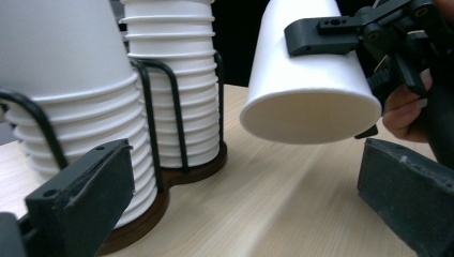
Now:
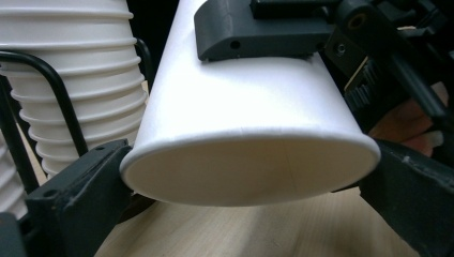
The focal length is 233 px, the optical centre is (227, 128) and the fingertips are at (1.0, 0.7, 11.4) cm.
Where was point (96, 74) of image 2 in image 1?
[194, 74]
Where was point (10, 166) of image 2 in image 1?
[147, 143]
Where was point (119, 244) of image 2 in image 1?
[197, 194]
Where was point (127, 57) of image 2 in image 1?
[210, 63]
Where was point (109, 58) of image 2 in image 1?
[201, 64]
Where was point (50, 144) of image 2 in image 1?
[161, 121]
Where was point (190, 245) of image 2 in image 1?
[250, 197]
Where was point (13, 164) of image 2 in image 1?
[149, 142]
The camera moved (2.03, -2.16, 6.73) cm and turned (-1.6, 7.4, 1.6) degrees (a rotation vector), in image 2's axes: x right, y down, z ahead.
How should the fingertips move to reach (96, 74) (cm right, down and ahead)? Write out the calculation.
Same point in image 1: (194, 74)
Lens distortion: small
With the camera's turn undone = (194, 74) rotated by (1.6, -7.4, -1.6) degrees = (161, 67)
Disparity in x = 161 - 96 = 65 px
Pixels from centre = 161 - 227 = -66 px
Depth = (focal length × move right - pixels from centre × move ahead) / disparity = (233 × 2.03 - (-66) × 6.73) / 65 = (472.99 - (-444.18)) / 65 = 917.17 / 65 = 14.1 cm
Right of the camera = (x - centre x) × depth / focal length = (96 - 227) × 14.1 / 233 = -7.9 cm
Down from the camera = (y - centre y) × depth / focal length = (74 - 128) × 14.1 / 233 = -3.3 cm
Offset = (right, down, depth) - fingertips = (-7.9, -3.3, 14.1) - (1.0, 0.7, 11.4) = (-8.9, -4.0, 2.7) cm
Is that point where the fingertips would close? no
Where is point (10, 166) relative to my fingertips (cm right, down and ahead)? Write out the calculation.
Same point in image 1: (147, 143)
Lens distortion: small
With the camera's turn undone = (147, 143) rotated by (1.6, -7.4, -1.6) degrees = (112, 140)
Disparity in x = 112 - 10 = 102 px
Pixels from centre = 112 - 227 = -115 px
Depth = (focal length × move right - pixels from centre × move ahead) / disparity = (233 × 2.03 - (-115) × 6.73) / 102 = (472.99 - (-773.95)) / 102 = 1246.94 / 102 = 12.2 cm
Right of the camera = (x - centre x) × depth / focal length = (10 - 227) × 12.2 / 233 = -11.4 cm
Down from the camera = (y - centre y) × depth / focal length = (166 - 128) × 12.2 / 233 = 2.0 cm
Offset = (right, down, depth) - fingertips = (-11.4, 2.0, 12.2) - (1.0, 0.7, 11.4) = (-12.4, 1.3, 0.8) cm
Is that point where the fingertips would close? no
